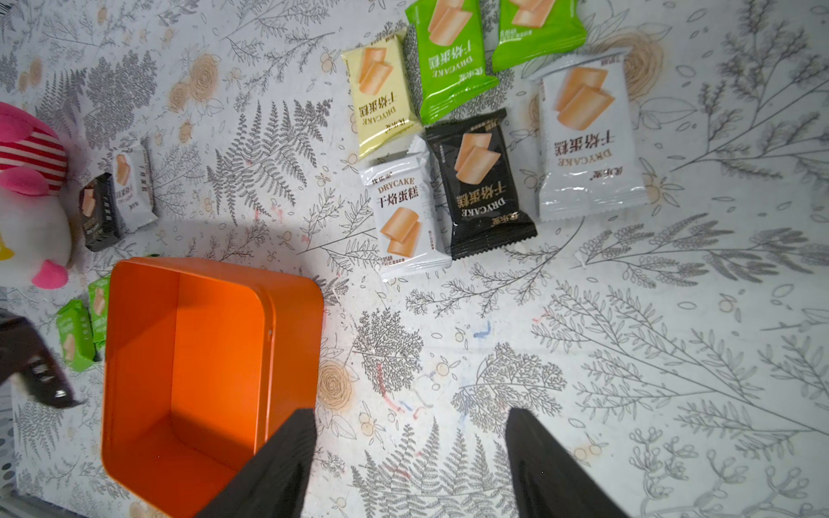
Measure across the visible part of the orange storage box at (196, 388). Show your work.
Real size ≈ 19.1 cm
Edges: (104, 381), (316, 398)
Apparent size = sqrt((316 - 104)^2 + (398 - 381)^2) = 213 px
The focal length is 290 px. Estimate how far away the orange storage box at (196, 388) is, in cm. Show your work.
Distance = focal length * real size / apparent size = 290 * 19.1 / 213 = 26.0 cm
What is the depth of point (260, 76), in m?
0.270
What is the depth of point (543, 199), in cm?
17.8
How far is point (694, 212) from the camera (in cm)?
16.0
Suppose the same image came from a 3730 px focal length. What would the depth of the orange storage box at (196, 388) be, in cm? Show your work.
Distance = focal length * real size / apparent size = 3730 * 19.1 / 213 = 334.5 cm
